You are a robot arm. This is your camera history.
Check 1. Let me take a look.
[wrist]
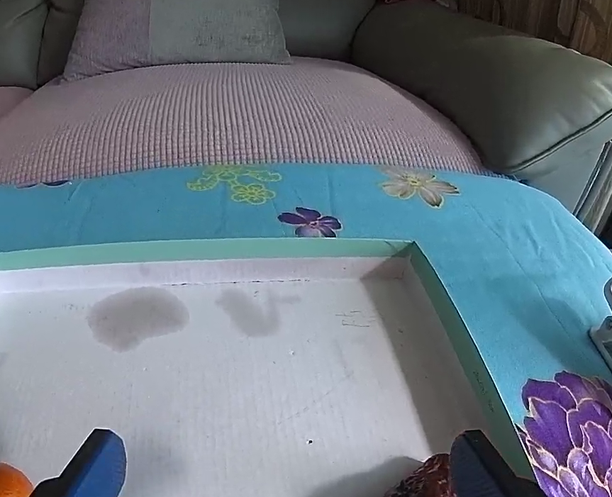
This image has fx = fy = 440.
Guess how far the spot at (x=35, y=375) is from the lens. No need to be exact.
Close to 8 inches.

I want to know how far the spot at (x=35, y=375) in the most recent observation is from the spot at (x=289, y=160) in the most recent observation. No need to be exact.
13 inches

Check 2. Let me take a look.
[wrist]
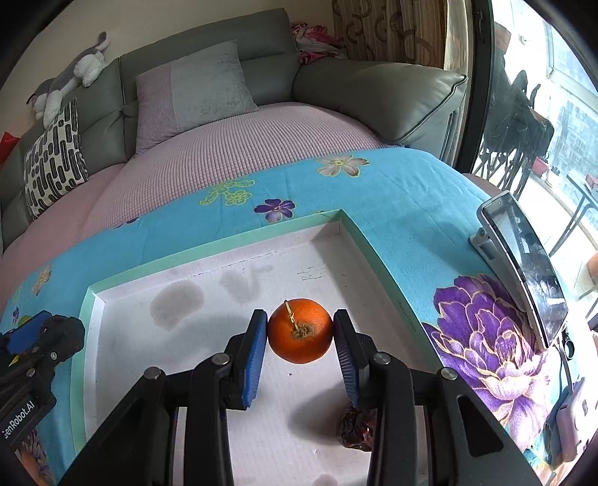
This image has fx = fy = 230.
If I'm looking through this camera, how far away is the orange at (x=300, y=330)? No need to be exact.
Approximately 4 inches.

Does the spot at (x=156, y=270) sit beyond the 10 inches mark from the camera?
No.

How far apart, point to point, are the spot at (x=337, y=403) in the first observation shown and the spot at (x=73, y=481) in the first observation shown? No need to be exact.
6 inches

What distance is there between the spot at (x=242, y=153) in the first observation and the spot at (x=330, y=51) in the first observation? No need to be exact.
roughly 23 inches

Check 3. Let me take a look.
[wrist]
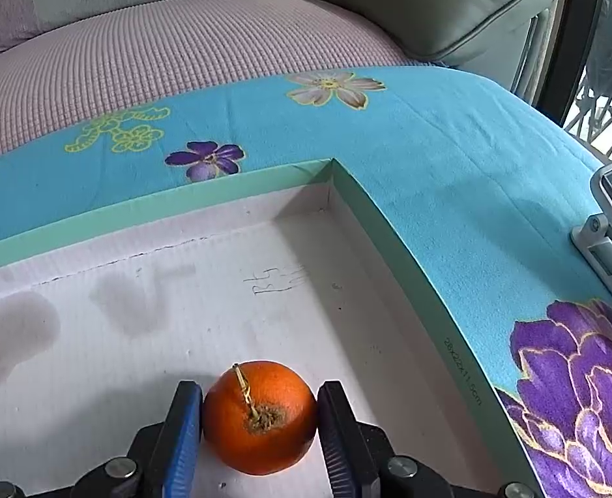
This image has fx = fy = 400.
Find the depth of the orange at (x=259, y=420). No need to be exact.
Its depth is about 4 inches.

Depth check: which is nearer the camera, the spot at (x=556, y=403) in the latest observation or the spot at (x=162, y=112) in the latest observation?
Closer: the spot at (x=556, y=403) in the latest observation

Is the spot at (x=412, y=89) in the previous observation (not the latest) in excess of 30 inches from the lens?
No.

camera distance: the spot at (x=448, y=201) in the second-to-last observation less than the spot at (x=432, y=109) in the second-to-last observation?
Yes.

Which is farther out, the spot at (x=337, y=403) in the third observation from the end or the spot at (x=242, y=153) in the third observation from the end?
Looks like the spot at (x=242, y=153) in the third observation from the end.

